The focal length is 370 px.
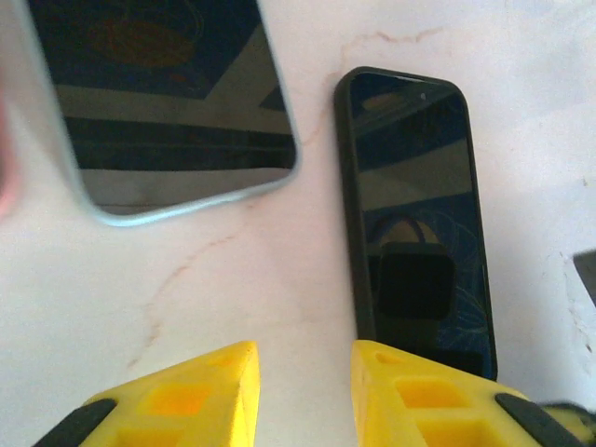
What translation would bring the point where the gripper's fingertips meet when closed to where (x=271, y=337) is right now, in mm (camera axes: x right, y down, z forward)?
(-11, 6, 37)

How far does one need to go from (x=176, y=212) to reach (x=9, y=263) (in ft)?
0.147

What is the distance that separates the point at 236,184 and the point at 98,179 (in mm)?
40

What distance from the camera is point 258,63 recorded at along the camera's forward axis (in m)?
0.126

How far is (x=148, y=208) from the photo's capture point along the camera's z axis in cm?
10.7

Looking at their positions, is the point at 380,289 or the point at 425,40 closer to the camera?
the point at 380,289

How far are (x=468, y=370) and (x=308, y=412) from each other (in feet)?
0.268

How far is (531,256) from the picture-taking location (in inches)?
8.31

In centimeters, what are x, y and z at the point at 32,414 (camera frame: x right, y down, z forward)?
(-7.1, 5.1, 9.6)

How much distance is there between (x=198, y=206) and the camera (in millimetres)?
115

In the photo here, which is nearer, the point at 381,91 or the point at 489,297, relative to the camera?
the point at 381,91

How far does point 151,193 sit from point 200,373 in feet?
0.186

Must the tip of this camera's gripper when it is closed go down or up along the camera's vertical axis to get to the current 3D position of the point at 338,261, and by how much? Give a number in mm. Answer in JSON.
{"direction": "up", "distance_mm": 20}

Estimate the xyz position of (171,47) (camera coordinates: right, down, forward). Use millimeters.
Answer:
(-39, -55, 113)

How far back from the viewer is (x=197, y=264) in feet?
0.395

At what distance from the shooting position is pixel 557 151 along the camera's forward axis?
0.778ft

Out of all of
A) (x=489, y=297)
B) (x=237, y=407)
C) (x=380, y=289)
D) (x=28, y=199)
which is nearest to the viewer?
(x=237, y=407)

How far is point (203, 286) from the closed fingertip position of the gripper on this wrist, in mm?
45

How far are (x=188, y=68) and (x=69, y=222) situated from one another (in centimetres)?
5.9

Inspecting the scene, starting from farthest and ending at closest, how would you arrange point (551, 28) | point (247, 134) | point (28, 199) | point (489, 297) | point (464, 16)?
point (551, 28), point (464, 16), point (489, 297), point (247, 134), point (28, 199)

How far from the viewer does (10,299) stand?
0.316 feet

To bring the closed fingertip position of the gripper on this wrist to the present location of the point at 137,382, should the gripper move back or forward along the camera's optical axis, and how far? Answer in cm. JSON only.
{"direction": "back", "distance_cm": 2.4}

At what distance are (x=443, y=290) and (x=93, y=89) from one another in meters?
0.154

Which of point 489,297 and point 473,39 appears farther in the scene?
point 473,39

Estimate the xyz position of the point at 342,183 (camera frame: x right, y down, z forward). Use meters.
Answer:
(0.018, -0.016, 0.151)

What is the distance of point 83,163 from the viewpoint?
10.0 centimetres

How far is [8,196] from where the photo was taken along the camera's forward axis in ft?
0.320
